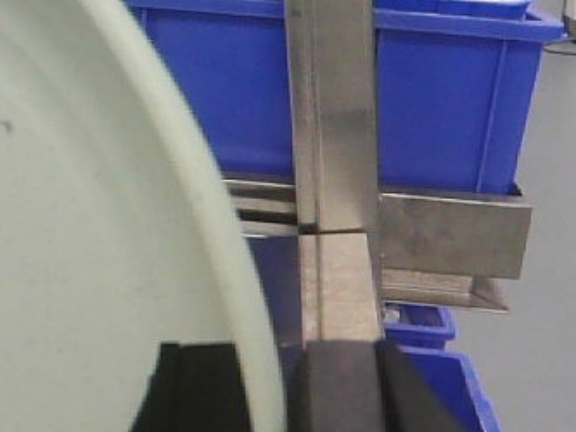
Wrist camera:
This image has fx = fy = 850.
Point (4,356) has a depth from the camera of 5.7 inches.
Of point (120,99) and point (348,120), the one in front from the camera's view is point (120,99).
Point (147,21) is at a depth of 26.7 inches.
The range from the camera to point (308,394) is 3.9 inches.
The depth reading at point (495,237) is 28.2 inches.
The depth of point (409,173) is 28.6 inches.
